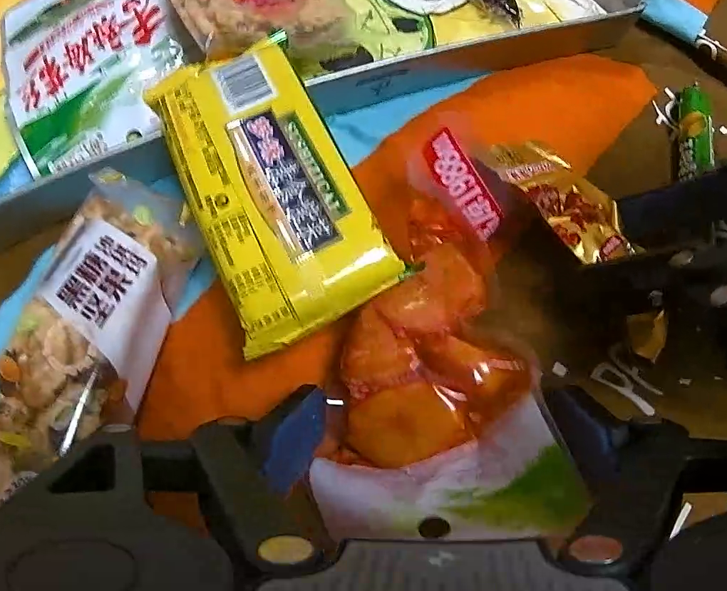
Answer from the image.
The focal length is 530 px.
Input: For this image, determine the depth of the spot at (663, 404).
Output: 0.16 m.
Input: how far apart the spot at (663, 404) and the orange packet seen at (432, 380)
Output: 0.09 m.
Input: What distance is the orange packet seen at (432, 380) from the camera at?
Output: 0.15 m.
